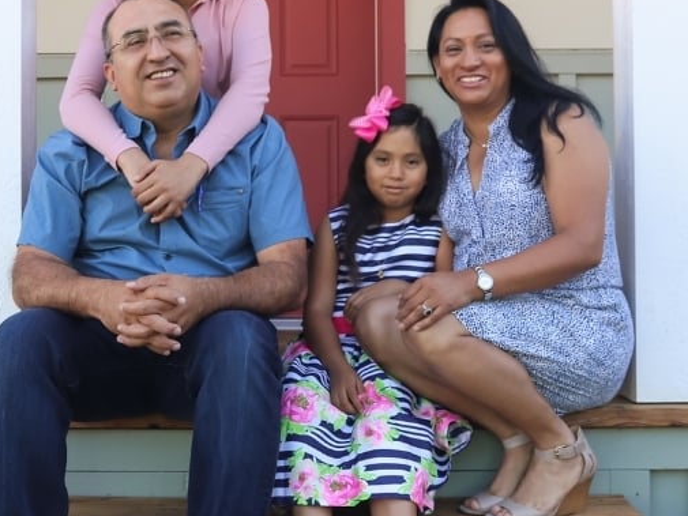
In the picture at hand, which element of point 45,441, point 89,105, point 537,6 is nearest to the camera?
point 45,441

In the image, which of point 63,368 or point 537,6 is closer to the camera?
point 63,368

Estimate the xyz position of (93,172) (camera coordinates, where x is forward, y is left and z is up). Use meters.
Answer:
(2.44, 0.54, 0.19)

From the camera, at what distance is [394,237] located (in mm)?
2605

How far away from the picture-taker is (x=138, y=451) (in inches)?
103

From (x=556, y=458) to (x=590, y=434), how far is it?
0.22 meters

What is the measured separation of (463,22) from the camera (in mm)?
2543

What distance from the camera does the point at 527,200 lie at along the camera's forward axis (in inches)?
98.0

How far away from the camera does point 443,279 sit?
236 cm

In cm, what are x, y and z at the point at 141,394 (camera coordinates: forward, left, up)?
(246, 44, -29)

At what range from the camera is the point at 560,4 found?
4.42 meters

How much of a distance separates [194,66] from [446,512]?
1119mm

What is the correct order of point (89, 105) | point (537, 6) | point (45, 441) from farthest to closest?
point (537, 6), point (89, 105), point (45, 441)

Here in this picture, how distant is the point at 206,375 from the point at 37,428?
0.31 m

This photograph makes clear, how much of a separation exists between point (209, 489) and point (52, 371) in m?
0.39

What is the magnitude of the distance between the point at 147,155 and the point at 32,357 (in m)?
0.59

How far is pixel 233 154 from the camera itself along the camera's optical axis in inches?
97.0

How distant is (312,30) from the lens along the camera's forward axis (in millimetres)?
4598

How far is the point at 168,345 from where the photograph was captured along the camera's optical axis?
7.18 feet

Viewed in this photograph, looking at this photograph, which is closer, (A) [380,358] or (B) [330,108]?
(A) [380,358]

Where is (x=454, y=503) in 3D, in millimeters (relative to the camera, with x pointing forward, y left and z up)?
(2560, -251, -557)

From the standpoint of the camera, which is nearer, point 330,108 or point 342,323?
point 342,323

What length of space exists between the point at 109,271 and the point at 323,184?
2.30m
